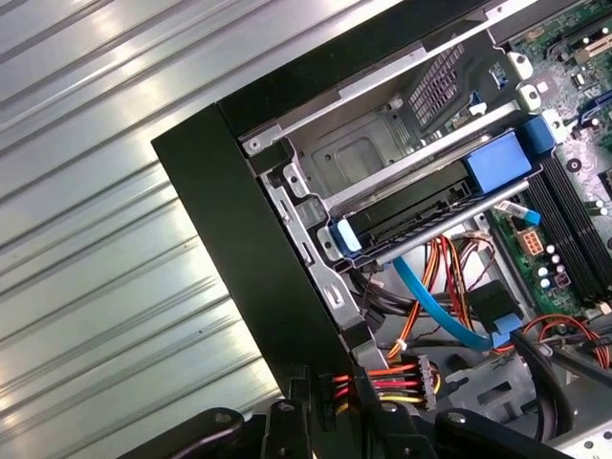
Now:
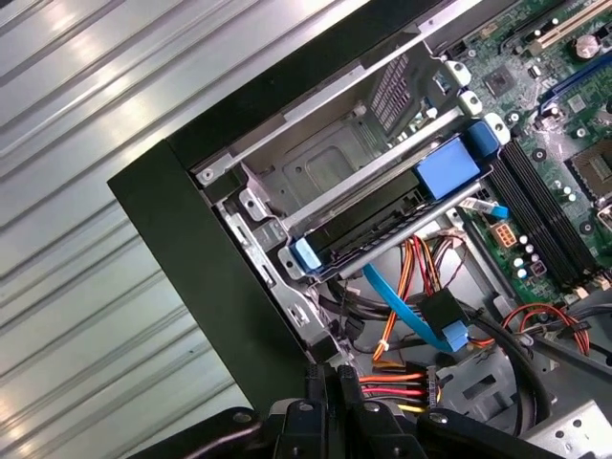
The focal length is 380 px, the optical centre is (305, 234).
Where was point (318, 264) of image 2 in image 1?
[358, 247]
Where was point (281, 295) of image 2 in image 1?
[319, 275]
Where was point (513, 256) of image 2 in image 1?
[538, 265]
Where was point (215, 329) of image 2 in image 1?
[248, 303]
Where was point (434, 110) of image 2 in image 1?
[483, 105]
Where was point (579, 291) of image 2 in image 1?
[602, 306]
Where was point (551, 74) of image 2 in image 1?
[594, 84]
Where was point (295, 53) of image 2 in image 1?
[358, 27]
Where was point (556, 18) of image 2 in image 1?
[606, 27]
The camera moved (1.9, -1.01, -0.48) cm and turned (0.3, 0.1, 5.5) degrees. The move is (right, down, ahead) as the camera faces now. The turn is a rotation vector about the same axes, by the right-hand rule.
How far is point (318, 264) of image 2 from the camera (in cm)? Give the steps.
In image 1: (358, 247)
Lens distortion: small
Without the rotation = (358, 247) rotated by (-0.3, -0.1, -5.5) degrees = (358, 244)
Shift in x = 358 - 318 = 40 px
Pixels from centre = 358 - 305 = 53 px
Depth = (focal length × move right - pixels from centre × move ahead) / shift = (380 × 1.9 - 53 × (-0.48)) / 40 = (722 - (-25.44)) / 40 = 747.44 / 40 = 18.7 cm
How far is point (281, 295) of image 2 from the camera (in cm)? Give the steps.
In image 1: (319, 275)
Lens distortion: small
Without the rotation = (319, 275) rotated by (-0.3, -0.1, -5.5) degrees = (322, 276)
Shift in x = 322 - 281 = 41 px
Pixels from centre = 322 - 305 = 17 px
Depth = (focal length × move right - pixels from centre × move ahead) / shift = (380 × 1.9 - 17 × (-0.48)) / 41 = (722 - (-8.16)) / 41 = 730.16 / 41 = 17.8 cm
